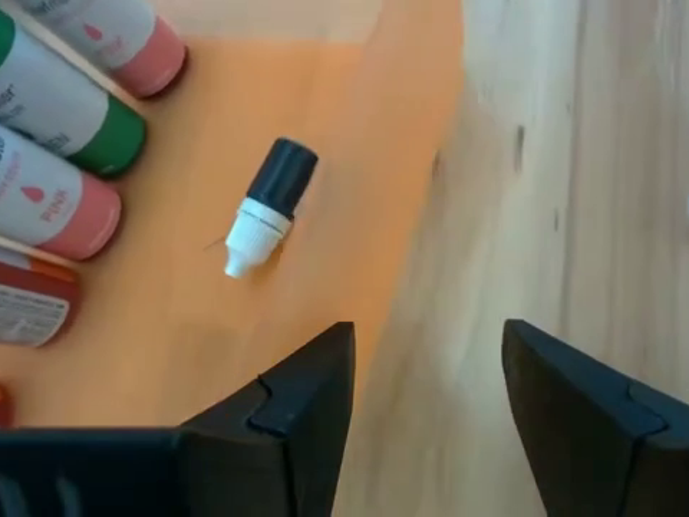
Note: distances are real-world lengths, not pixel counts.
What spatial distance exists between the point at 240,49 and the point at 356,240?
0.111 meters

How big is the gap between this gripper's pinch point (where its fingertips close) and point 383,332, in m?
0.034

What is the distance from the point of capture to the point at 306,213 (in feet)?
0.541

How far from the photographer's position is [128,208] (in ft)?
0.659

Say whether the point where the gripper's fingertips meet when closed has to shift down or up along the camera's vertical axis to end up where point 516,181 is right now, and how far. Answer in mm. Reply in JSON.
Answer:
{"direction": "up", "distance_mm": 44}

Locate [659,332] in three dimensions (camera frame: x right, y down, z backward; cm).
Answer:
(8.1, 1.9, -11.1)

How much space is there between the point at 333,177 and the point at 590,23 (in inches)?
3.94

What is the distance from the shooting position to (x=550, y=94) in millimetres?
144

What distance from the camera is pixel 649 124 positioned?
12.9cm

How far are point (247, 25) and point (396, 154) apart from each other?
4.13 inches

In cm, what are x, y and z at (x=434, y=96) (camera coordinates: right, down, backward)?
(3.1, -5.6, -15.8)

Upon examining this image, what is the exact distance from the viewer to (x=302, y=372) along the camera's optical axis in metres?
0.078

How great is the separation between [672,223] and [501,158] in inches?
2.05

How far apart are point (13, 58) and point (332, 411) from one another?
160 millimetres

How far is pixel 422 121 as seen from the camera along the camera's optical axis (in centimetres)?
15.7

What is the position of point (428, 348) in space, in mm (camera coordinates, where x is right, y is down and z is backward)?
(25, 26, -134)

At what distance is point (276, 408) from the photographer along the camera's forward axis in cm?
6.6

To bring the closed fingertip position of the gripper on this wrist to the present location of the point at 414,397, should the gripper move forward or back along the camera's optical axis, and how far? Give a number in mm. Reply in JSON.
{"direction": "forward", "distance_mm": 23}

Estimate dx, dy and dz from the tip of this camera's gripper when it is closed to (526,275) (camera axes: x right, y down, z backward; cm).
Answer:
(3.2, -1.5, -2.2)

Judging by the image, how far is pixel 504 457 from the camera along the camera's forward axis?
0.117 m

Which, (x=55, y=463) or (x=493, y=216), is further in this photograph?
(x=493, y=216)

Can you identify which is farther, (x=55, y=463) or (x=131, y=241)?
(x=131, y=241)

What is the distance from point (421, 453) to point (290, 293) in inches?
2.56

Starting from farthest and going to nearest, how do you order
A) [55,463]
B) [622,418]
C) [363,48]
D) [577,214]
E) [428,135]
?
[363,48] → [428,135] → [577,214] → [622,418] → [55,463]

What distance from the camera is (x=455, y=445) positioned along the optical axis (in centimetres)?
12.3

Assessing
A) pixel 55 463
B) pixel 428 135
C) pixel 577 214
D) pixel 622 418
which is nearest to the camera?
pixel 55 463
